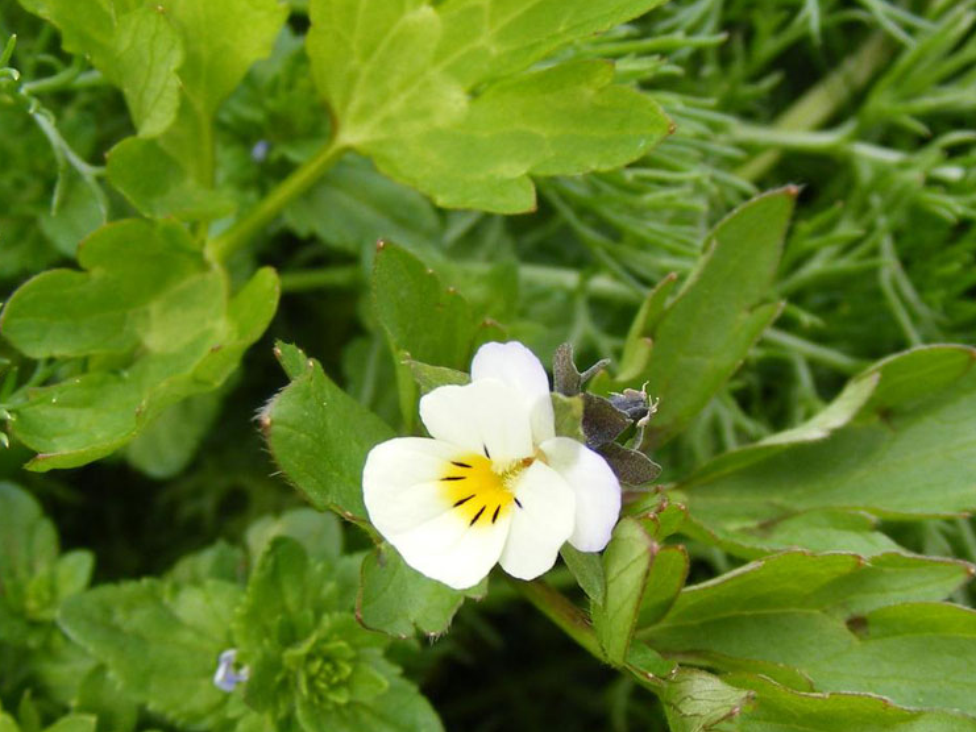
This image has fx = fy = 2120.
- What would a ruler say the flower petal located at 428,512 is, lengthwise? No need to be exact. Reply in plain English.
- Measured end to end, the flower petal located at 428,512 is approximately 0.01 m.
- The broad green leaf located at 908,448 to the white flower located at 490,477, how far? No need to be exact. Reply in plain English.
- The estimated distance from the white flower located at 490,477 to the broad green leaf located at 908,448 is 0.03 m.
